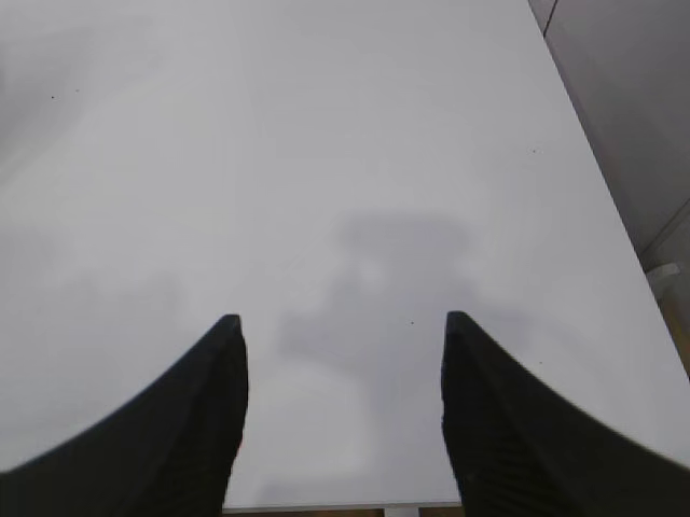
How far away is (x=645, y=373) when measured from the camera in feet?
1.187

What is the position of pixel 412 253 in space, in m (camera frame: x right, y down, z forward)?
(0.051, 0.012, 0.414)

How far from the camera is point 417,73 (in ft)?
1.791

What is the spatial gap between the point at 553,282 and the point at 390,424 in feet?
0.548

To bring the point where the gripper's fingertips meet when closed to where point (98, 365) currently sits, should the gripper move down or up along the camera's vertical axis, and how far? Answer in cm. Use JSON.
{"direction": "down", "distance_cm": 5.9}

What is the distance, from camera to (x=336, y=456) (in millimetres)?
326

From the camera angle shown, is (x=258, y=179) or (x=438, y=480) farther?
(x=258, y=179)

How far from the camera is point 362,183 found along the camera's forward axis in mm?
457

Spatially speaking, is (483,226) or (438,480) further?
(483,226)

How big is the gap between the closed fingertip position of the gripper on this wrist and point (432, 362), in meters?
0.255

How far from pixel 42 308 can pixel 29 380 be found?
54 millimetres

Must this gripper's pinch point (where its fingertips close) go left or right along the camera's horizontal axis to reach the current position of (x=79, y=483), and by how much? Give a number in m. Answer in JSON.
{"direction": "left", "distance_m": 0.030}

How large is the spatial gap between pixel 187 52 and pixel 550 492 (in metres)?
0.576

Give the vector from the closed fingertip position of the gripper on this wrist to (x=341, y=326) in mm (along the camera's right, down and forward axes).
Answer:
(-3, 37, 256)

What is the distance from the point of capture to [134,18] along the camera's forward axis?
588 millimetres

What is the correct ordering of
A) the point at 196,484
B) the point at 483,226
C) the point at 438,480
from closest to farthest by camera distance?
the point at 196,484 < the point at 438,480 < the point at 483,226

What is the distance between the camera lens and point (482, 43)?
1.900ft

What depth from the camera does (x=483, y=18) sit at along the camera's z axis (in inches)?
23.90

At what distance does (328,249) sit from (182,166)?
0.506ft

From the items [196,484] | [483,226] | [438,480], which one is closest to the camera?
[196,484]

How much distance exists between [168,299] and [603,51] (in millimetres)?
511

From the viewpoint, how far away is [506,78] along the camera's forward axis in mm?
545

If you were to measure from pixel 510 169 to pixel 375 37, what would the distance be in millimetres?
224

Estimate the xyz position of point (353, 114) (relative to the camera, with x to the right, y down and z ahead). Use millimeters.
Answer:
(5, -119, 508)

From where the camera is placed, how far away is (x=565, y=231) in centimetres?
43.1

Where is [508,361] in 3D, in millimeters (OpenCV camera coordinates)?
(29, 22, 95)
